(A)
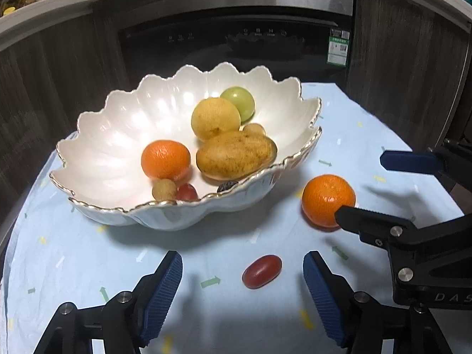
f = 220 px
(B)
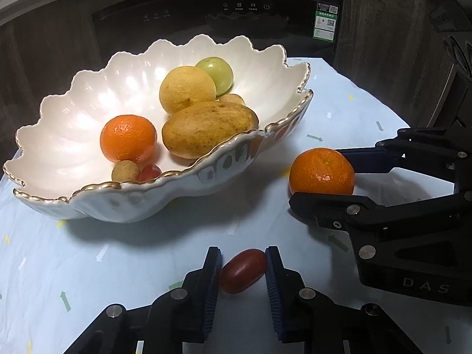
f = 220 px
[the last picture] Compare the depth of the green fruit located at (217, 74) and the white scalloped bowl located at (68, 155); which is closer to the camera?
white scalloped bowl
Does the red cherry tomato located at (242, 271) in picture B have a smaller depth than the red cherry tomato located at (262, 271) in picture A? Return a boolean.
True
